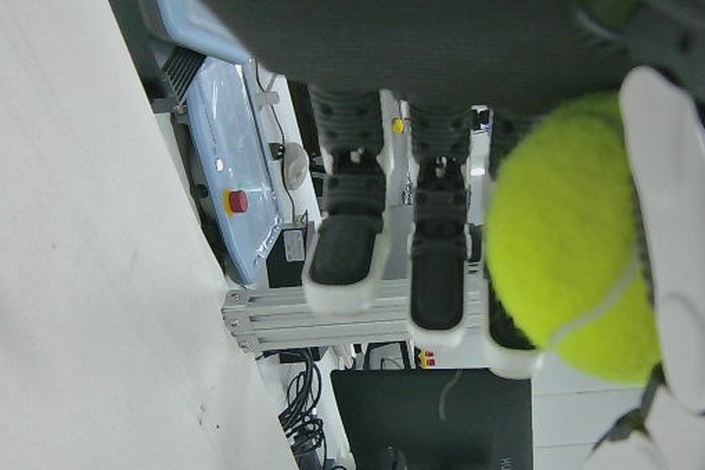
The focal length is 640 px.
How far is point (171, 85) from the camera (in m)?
0.608
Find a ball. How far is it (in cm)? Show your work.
Position in the image: (563, 235)
Endpoints: (544, 119), (583, 370)
Size in the image = sqrt((583 - 544)^2 + (370 - 119)^2) = 254 px
Physical size ≈ 4.6 cm
Distance from the camera = focal length * physical size / size in the image = 640 * 4.6 / 254 = 11.6 cm
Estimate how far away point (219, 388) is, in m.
0.621
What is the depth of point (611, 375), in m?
0.115
